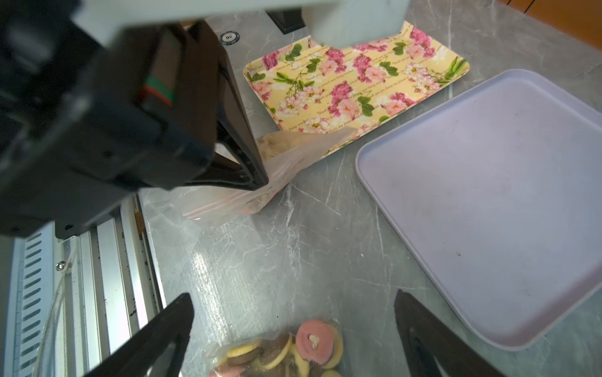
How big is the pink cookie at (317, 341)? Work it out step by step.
Real size ≈ 3.1 cm
Edge pixels: (296, 334), (333, 347)
Size in the image = √((333 - 296)² + (347 - 334)²) = 39 px
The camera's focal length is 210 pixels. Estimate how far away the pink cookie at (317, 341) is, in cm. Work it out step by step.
Distance from the camera = focal length · real size / size in the image = 210 · 3.1 / 39 = 16.7 cm
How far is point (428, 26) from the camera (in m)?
0.38
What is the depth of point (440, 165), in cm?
25.9
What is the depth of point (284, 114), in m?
0.31
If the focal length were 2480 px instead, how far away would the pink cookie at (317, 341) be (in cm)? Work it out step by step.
Distance from the camera = focal length · real size / size in the image = 2480 · 3.1 / 39 = 197.1 cm
